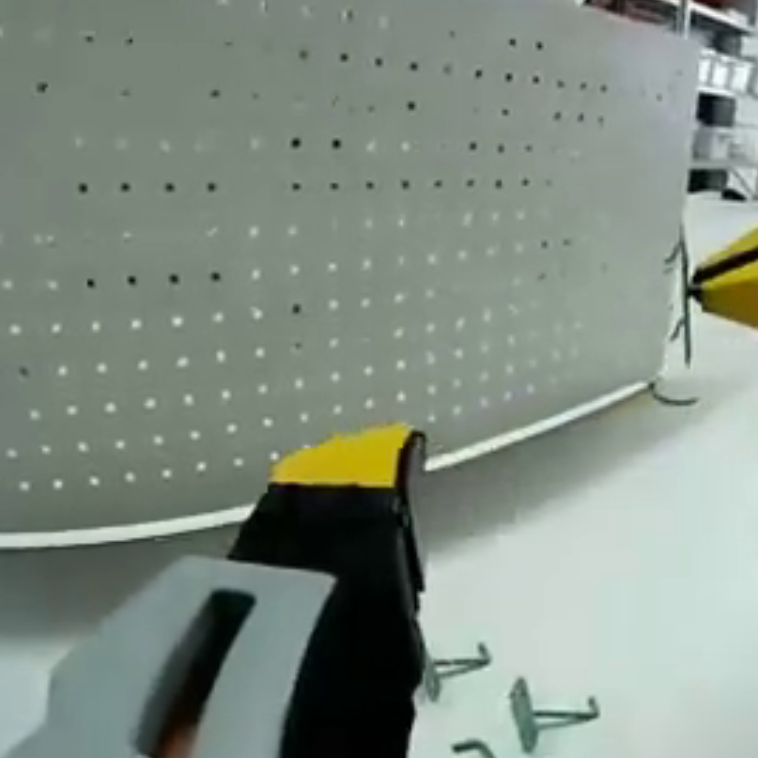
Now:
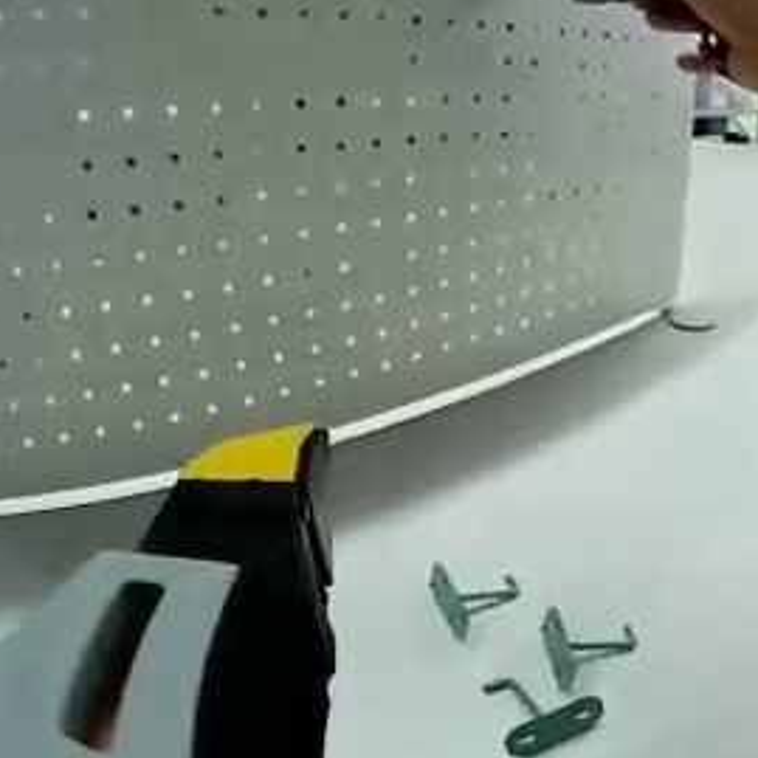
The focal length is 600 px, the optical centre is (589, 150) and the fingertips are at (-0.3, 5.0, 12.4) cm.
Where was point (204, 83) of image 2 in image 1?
[204, 118]
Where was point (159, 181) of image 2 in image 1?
[157, 207]
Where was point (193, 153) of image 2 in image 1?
[190, 184]
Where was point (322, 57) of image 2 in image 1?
[323, 98]
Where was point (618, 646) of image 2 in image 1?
[580, 715]
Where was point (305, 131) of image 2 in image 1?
[301, 169]
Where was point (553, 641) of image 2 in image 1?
[519, 708]
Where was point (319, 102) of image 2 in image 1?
[316, 142]
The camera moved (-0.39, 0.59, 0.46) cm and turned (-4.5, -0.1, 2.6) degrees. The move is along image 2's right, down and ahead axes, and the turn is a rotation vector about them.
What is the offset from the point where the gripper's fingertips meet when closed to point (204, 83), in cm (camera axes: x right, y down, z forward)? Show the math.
Same point in image 1: (204, 118)
Lens distortion: too large to triangulate
Depth by eye ~ 27.1 cm
Right of the camera ~ -20.6 cm
Down from the camera ~ -3.6 cm
Offset = (right, down, depth) - fingertips = (-20.6, -3.6, 27.1) - (-0.3, 5.0, 12.4) = (-20.3, -8.6, 14.7) cm
Between the fingers? no
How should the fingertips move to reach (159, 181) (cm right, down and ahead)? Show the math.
Same point in image 1: (157, 207)
Lens distortion: too large to triangulate
Depth by eye ~ 25.7 cm
Right of the camera ~ -22.8 cm
Down from the camera ~ 1.6 cm
Offset = (right, down, depth) - fingertips = (-22.8, 1.6, 25.7) - (-0.3, 5.0, 12.4) = (-22.5, -3.4, 13.3) cm
Between the fingers? no
